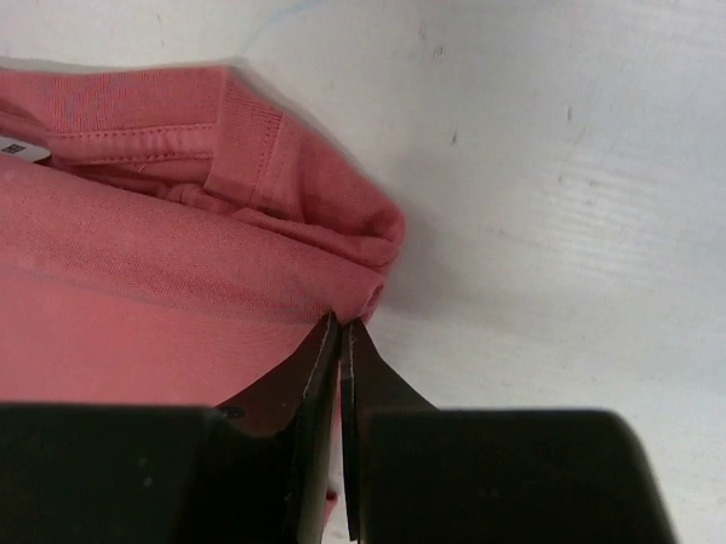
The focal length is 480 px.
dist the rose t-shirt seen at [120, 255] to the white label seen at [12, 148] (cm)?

Somewhere around 4.9 centimetres.

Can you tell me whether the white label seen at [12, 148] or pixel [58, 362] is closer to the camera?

I'd say the white label seen at [12, 148].

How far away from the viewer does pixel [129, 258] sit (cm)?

About 15.0 centimetres from the camera.

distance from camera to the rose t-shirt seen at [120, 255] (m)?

Roughly 0.150 metres.

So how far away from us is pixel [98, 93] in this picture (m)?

I'd say 0.142 metres.

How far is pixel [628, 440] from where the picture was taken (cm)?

The camera is 3.5 centimetres from pixel [628, 440].

